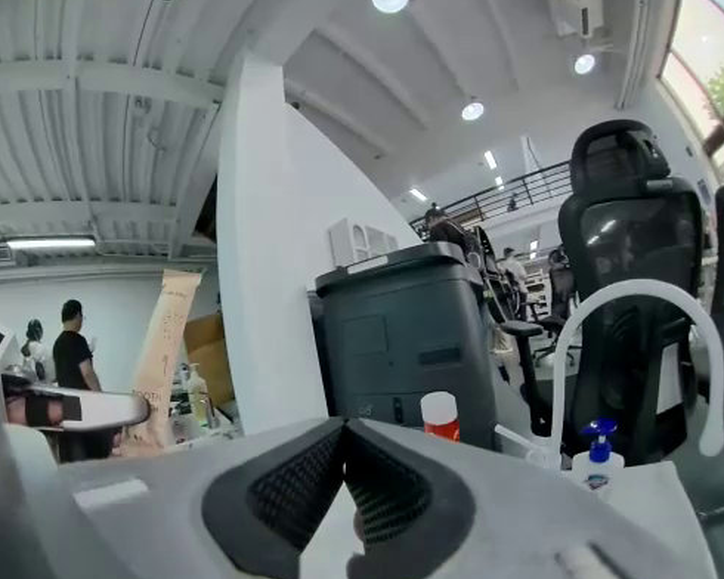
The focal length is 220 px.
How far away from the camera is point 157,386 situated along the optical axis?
6.08 inches

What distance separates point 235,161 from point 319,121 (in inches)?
196.46

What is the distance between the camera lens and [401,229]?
3.509 metres

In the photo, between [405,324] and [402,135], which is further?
[402,135]

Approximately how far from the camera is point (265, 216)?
695 millimetres

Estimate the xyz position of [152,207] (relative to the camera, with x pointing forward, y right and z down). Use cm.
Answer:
(191.9, -237.4, -100.5)

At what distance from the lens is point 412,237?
3.809 meters

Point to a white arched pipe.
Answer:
[637,290]

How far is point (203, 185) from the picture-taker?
173.6cm

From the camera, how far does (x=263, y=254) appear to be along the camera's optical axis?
66.0cm

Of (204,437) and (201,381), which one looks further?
(201,381)

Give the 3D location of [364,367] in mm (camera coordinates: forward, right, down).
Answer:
(697, 8, 251)

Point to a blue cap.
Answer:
(600,451)

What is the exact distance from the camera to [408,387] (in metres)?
0.628

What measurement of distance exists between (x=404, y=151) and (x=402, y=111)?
3.488ft

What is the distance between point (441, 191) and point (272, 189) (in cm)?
595.1

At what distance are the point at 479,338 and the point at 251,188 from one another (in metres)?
0.870

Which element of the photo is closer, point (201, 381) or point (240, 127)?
point (240, 127)

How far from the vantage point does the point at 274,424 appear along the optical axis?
544 mm
